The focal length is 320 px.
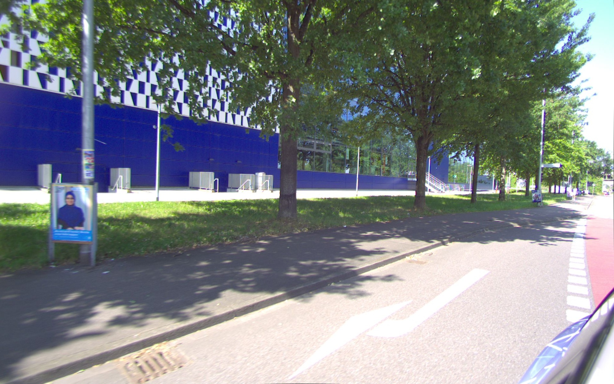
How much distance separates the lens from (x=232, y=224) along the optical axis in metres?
9.24

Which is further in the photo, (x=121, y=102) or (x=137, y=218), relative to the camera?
(x=137, y=218)

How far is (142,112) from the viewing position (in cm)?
1965

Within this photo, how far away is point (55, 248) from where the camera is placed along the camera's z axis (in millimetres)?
5567

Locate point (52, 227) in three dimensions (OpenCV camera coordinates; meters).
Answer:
(-3.90, 0.58, 4.95)

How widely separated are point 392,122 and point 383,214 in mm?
6917

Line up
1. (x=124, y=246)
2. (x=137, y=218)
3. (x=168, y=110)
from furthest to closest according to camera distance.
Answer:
(x=137, y=218) > (x=168, y=110) > (x=124, y=246)

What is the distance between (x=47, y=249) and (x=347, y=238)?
631 centimetres

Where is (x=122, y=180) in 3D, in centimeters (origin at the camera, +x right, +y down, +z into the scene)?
(-962, -42, 1692)

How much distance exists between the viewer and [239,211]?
39.6ft

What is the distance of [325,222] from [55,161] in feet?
50.2

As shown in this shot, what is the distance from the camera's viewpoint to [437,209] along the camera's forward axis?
58.7ft

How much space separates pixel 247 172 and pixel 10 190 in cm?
1428

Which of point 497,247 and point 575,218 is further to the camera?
point 575,218

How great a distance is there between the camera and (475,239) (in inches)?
374

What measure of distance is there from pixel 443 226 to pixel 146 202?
11.3 meters

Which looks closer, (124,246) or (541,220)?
(124,246)

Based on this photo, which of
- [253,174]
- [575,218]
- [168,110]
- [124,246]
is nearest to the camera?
[124,246]

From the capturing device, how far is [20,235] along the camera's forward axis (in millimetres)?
6674

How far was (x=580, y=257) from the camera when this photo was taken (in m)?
7.11

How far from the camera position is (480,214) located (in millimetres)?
15764

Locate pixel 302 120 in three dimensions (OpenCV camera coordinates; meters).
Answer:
(-0.02, -1.86, 9.13)

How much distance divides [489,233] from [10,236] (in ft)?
42.5
